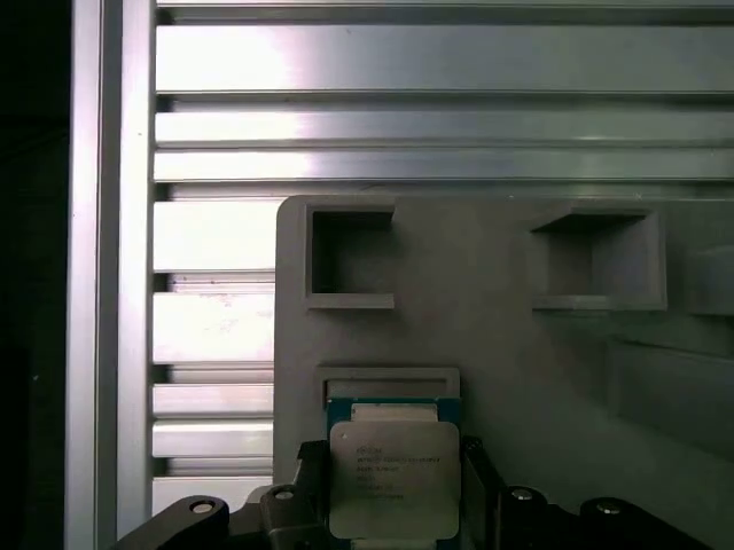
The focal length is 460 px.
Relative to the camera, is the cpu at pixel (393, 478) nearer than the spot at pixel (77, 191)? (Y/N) Y
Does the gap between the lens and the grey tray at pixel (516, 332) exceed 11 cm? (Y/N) Y
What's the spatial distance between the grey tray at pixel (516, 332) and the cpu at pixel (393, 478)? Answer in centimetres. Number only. 8.3
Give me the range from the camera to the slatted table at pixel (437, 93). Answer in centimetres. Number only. 20.3
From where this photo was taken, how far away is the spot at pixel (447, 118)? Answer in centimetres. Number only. 20.3
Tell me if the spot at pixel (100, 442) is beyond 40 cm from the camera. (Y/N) N
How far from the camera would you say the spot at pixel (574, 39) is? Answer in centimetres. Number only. 20.3
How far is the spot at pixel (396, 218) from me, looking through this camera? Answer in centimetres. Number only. 19.4
